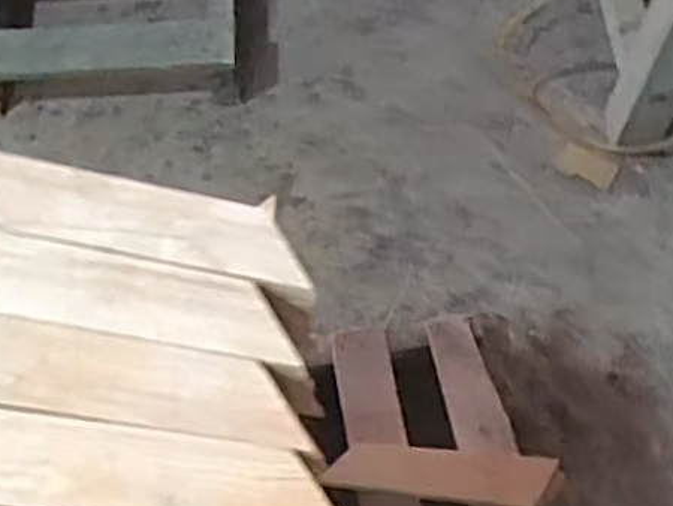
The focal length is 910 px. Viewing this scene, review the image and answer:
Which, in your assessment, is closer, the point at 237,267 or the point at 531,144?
the point at 237,267

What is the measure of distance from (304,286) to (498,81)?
997 millimetres

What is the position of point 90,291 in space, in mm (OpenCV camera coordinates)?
(-168, 26, 613)

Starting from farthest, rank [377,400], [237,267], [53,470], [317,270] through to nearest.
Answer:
1. [317,270]
2. [377,400]
3. [237,267]
4. [53,470]

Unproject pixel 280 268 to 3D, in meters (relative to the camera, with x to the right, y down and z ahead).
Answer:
(-0.038, 0.011, 0.616)

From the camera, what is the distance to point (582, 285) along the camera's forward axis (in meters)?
1.37

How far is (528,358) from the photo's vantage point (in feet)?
4.33

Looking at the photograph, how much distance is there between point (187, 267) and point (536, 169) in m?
0.95

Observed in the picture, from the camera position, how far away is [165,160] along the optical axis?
4.587 feet

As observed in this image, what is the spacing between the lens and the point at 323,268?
4.500 feet

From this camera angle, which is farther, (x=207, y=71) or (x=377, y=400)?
(x=207, y=71)

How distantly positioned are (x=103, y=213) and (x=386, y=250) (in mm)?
795

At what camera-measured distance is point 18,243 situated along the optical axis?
2.057ft

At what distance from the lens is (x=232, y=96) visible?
1.47m

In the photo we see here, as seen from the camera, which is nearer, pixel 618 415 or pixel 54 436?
pixel 54 436

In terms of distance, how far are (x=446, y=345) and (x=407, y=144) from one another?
0.40 meters

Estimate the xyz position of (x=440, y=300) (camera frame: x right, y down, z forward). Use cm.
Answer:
(15.6, 7.1, 136.6)

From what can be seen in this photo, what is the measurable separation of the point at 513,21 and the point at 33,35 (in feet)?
2.60

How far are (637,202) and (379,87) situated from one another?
0.45 meters

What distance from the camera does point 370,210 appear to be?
1425mm

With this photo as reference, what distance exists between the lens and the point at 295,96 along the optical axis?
4.862 feet

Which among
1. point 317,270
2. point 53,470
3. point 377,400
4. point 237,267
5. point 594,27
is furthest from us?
point 594,27

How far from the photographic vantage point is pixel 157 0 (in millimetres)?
1528
